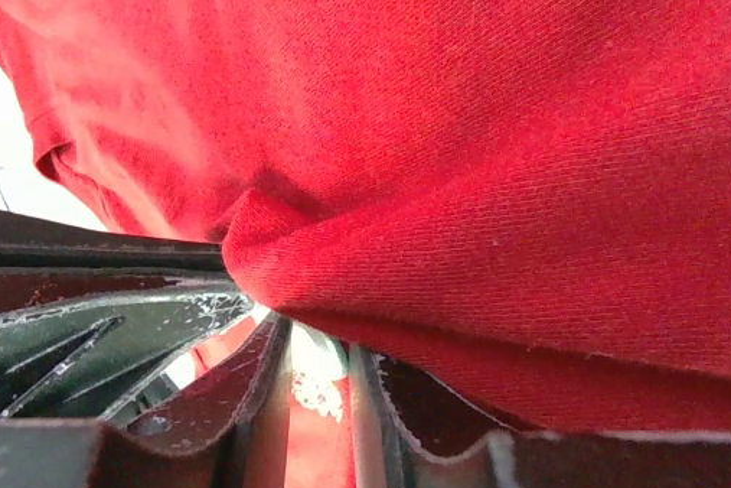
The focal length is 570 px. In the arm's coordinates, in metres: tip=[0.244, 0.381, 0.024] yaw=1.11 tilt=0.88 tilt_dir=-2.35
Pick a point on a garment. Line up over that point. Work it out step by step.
Garment: pixel (524, 101)
Where the gripper would land: (335, 304)
Error right in the image ≈ 0.042 m
Error up in the image ≈ 0.071 m
Image right, in the arm's axes = (cos(yaw), sin(yaw)) = (cos(1.11), sin(1.11)) = (0.445, 0.896)
Image up, in the arm's axes = (-sin(yaw), cos(yaw)) = (-0.896, 0.445)
Move = error right * image right + error up * image up = 0.042 * (0.445, 0.896) + 0.071 * (-0.896, 0.445) = (-0.045, 0.069) m
Goal = tip + move = (0.244, 0.381) + (-0.045, 0.069) = (0.199, 0.450) m
Distance to move = sqrt((-0.045)^2 + 0.069^2) = 0.082 m
Lined up before moving (within 0.02 m)? 0.082 >= 0.02, so no
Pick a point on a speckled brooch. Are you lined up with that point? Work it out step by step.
Speckled brooch: pixel (319, 393)
Where the gripper would land: (335, 304)
Error right in the image ≈ -0.005 m
Error up in the image ≈ -0.043 m
Image right, in the arm's axes = (cos(yaw), sin(yaw)) = (cos(1.11), sin(1.11)) = (0.445, 0.896)
Image up, in the arm's axes = (-sin(yaw), cos(yaw)) = (-0.896, 0.445)
Move = error right * image right + error up * image up = -0.005 * (0.445, 0.896) + (-0.043) * (-0.896, 0.445) = (0.036, -0.024) m
Goal = tip + move = (0.244, 0.381) + (0.036, -0.024) = (0.280, 0.357) m
Distance to move = sqrt(0.036^2 + (-0.024)^2) = 0.043 m
Lined up (within 0.02 m)? 0.043 >= 0.02, so no
